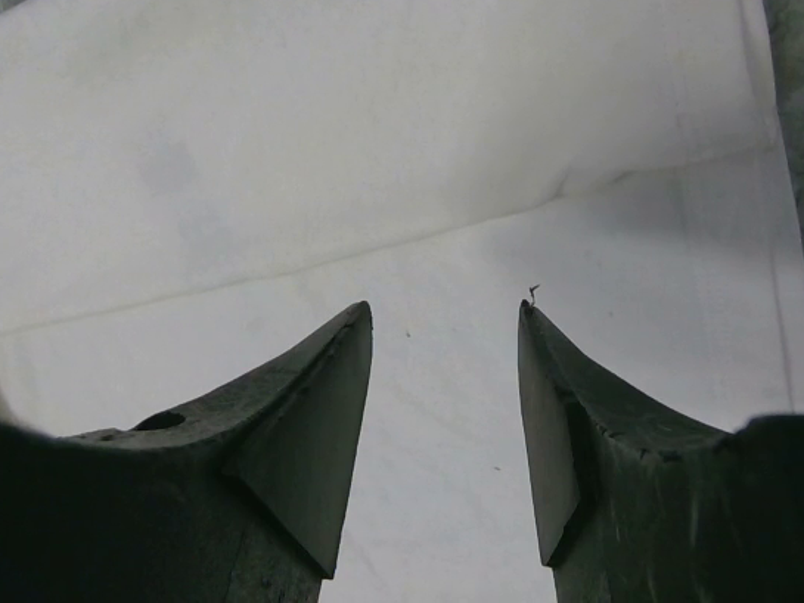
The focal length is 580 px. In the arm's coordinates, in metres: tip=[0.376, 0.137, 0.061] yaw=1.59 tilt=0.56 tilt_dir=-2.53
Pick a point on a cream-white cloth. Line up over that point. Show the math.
Cream-white cloth: pixel (430, 108)
Going straight down, the gripper lands at: (496, 246)
Error right in the image ~ -0.021 m
Error up in the image ~ 0.043 m
Image right, in the arm's axes = (cos(yaw), sin(yaw)) = (cos(1.59), sin(1.59)) = (-0.019, 1.000)
Image up, in the arm's axes = (-sin(yaw), cos(yaw)) = (-1.000, -0.019)
Move = error right * image right + error up * image up = -0.021 * (-0.019, 1.000) + 0.043 * (-1.000, -0.019) = (-0.043, -0.022) m
Target = tip + move = (0.376, 0.137) + (-0.043, -0.022) = (0.333, 0.115) m
Length of the move = sqrt((-0.043)**2 + (-0.022)**2) = 0.048 m
Lined up before the move (within 0.02 m)? 0.048 >= 0.02, so no
